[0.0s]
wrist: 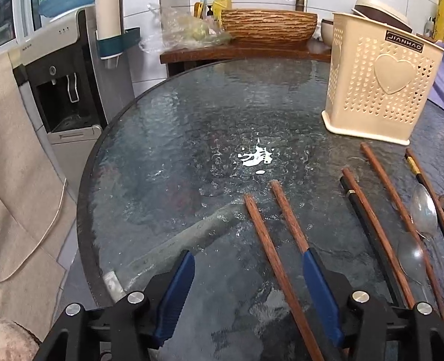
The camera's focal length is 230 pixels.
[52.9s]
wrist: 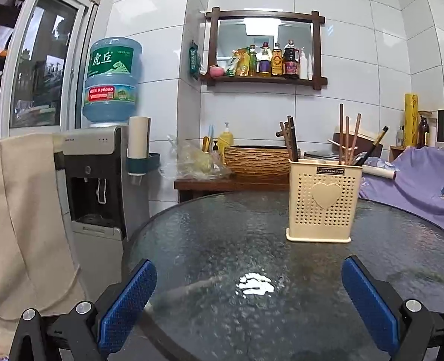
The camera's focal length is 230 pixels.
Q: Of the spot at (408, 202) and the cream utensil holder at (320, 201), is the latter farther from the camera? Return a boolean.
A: false
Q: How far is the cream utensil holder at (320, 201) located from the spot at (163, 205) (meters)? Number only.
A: 0.896
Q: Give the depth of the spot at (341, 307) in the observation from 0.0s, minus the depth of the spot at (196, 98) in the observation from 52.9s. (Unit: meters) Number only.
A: -1.278
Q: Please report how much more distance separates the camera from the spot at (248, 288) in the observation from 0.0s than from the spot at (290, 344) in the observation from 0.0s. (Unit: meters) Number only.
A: 0.032
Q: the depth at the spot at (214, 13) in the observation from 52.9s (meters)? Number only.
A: 1.253
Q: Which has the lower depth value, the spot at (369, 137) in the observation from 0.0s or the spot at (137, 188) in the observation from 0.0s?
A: spot at (137, 188) in the observation from 0.0s
